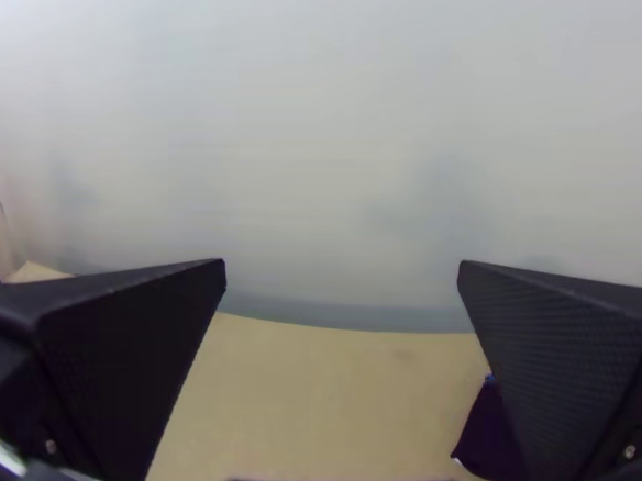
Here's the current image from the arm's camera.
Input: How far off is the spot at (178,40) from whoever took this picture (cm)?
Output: Around 47.5 cm.
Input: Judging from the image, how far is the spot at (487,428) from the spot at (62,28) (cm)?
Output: Around 89.2 cm.
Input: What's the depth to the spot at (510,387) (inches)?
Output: Around 3.1 in.
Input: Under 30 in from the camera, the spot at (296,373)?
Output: Yes.
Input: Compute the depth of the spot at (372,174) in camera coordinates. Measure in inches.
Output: Around 21.2 in.
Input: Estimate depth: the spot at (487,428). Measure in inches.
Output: Around 12.7 in.
